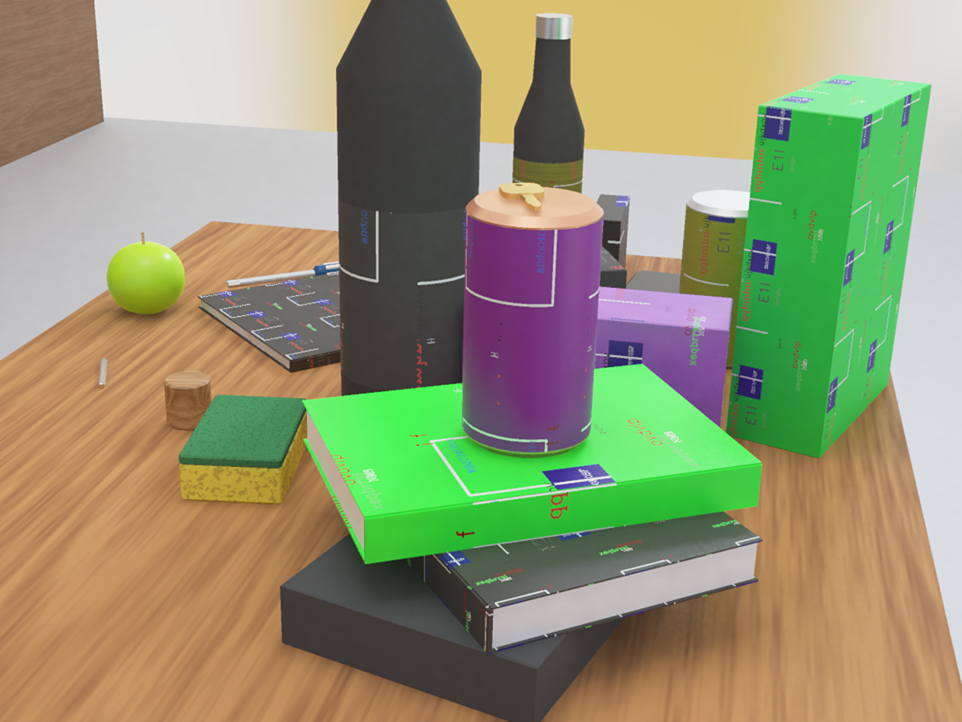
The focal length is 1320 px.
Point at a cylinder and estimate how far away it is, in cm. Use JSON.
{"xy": [187, 399], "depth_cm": 85.1}
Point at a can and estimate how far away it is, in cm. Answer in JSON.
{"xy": [530, 322], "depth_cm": 61.9}
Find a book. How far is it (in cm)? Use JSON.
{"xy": [490, 498], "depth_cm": 60.8}
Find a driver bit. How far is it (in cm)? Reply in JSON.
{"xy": [103, 373], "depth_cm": 93.8}
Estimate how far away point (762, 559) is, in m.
0.72
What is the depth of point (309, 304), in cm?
107.0
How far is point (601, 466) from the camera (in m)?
0.64
